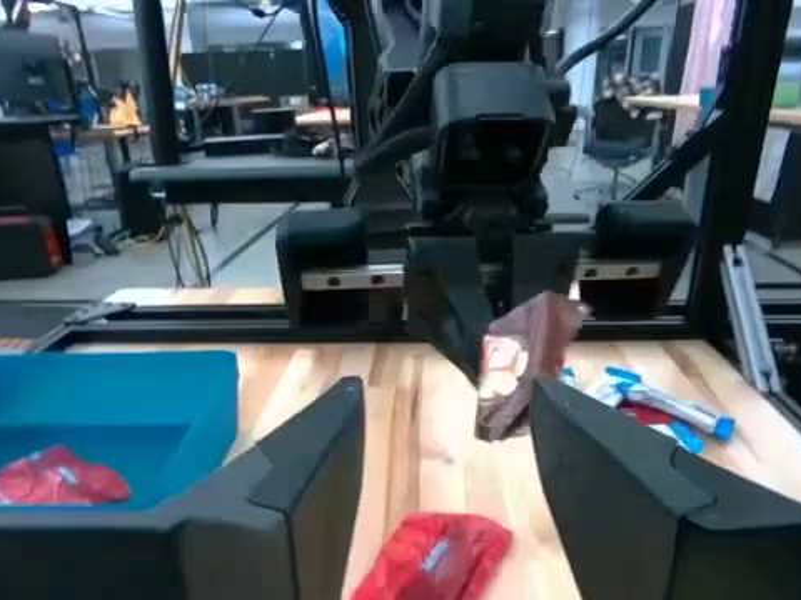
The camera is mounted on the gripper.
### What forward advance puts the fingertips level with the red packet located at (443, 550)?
15.8 centimetres

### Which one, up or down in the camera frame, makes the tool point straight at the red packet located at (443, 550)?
down

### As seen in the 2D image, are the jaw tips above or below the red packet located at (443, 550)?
above

